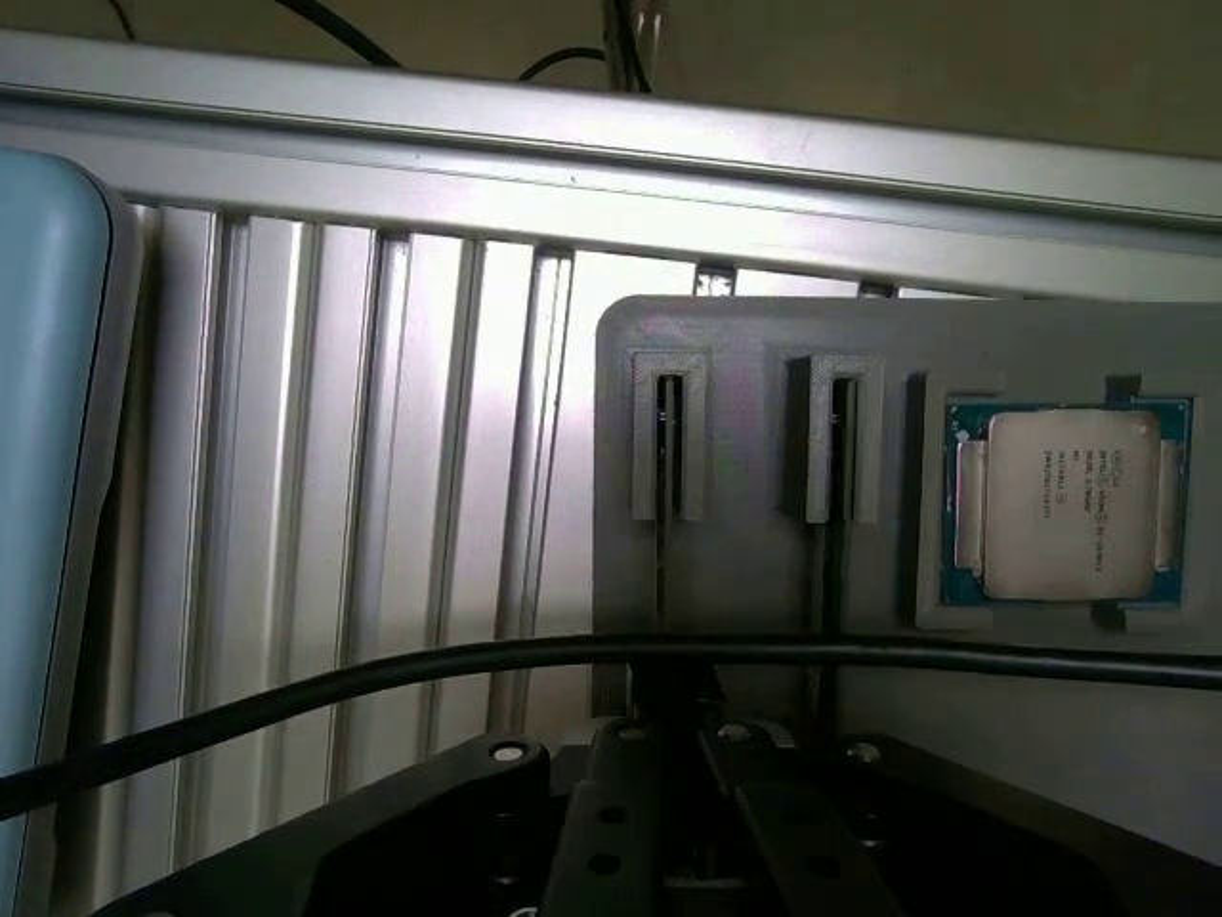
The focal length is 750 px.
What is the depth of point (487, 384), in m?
0.19
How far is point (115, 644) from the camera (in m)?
0.19
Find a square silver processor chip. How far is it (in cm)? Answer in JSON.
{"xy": [1072, 478], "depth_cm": 16.5}
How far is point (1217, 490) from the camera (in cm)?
17.6
